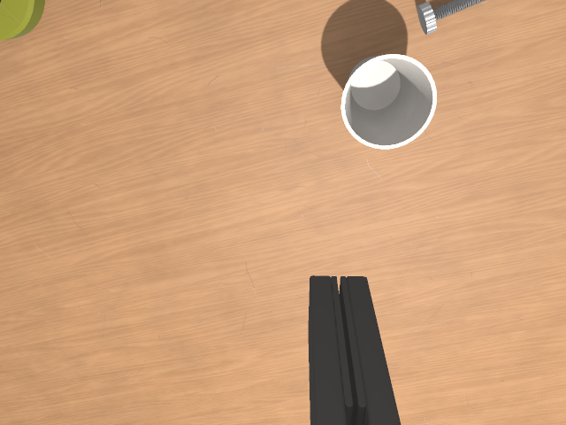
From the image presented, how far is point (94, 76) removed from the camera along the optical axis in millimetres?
408

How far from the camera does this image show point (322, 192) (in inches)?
17.68

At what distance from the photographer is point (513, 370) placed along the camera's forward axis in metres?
0.543

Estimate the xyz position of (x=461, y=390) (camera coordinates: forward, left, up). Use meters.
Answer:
(0.564, -0.230, -0.230)

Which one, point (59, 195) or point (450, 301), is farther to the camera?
point (450, 301)

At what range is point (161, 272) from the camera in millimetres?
504

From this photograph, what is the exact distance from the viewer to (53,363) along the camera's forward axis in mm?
580

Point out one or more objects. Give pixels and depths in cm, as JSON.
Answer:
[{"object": "cup", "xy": [388, 101], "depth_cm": 40.0}, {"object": "bolt", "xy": [440, 12], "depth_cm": 35.5}]

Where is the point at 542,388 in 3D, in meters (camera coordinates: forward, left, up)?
(0.554, -0.329, -0.222)

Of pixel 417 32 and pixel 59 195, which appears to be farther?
pixel 59 195

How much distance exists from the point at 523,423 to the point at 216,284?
45.2 cm

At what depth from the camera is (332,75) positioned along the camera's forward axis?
0.397 m

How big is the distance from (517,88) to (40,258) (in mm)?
530

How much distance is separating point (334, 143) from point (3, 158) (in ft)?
1.114

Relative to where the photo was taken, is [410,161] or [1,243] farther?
[1,243]

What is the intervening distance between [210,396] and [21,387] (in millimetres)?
262

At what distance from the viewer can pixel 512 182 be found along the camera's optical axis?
0.434m

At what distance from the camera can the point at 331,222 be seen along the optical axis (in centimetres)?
46.4
